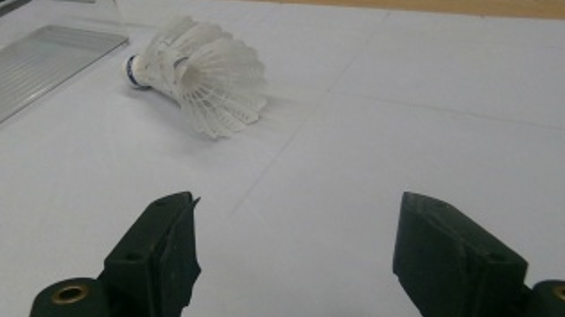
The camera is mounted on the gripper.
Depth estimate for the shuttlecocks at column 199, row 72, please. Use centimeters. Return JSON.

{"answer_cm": 26.1}

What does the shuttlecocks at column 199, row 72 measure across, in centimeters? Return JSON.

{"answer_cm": 5.9}

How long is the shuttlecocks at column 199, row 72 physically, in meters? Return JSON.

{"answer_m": 0.095}

